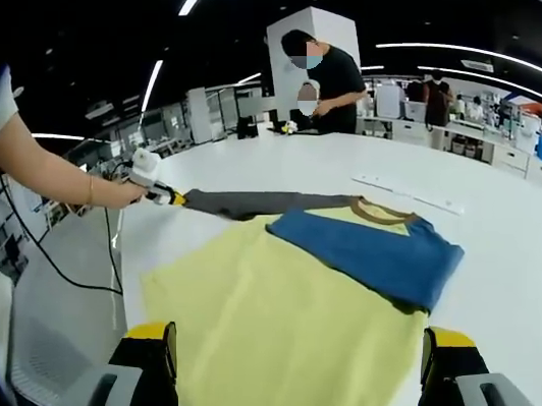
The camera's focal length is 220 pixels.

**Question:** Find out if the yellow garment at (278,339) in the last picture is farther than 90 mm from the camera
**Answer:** yes

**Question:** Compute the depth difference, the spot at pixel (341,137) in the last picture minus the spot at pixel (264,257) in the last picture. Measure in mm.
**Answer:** 732 mm

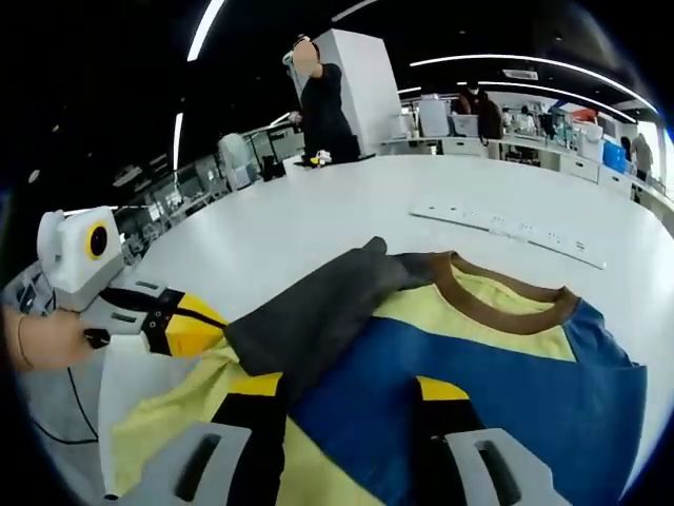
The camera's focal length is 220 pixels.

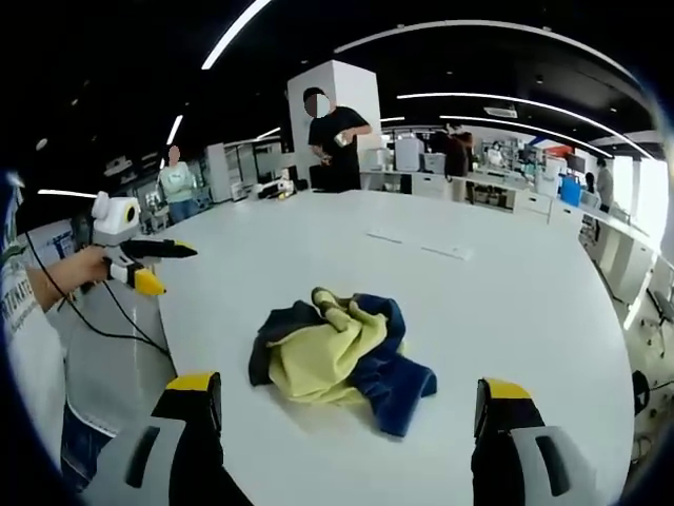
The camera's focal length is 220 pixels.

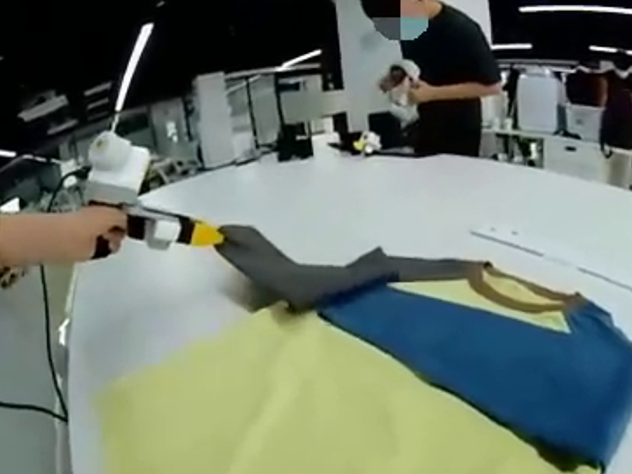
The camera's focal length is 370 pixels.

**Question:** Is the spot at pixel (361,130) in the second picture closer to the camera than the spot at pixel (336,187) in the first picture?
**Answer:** no

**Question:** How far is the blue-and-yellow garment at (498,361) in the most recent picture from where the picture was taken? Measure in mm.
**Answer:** 251 mm

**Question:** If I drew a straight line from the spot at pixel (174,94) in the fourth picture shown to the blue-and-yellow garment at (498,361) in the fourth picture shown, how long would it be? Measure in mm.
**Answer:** 5781 mm

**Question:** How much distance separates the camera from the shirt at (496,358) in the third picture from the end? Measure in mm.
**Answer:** 107 mm

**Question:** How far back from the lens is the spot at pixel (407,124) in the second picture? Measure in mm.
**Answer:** 1998 mm

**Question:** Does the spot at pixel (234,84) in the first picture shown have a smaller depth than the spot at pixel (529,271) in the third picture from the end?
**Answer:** no

